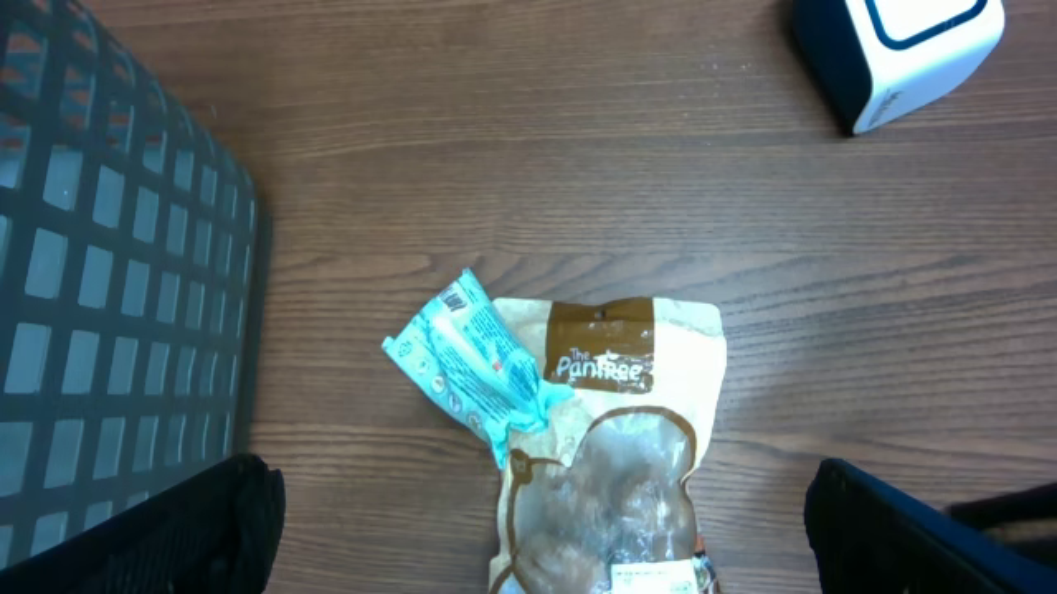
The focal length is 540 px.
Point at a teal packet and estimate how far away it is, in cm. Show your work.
Position in the image: (456, 352)
Edge pixels: (440, 407), (516, 340)
Size in pixels = sqrt((516 - 440)^2 + (407 - 340)^2) = 101 px
Real size ≈ 6.6 cm
Depth = focal length * real size / size in pixels = 540 * 6.6 / 101 = 35.3 cm
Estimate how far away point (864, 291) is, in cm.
35.7
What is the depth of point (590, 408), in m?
0.334
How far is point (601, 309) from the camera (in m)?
0.358
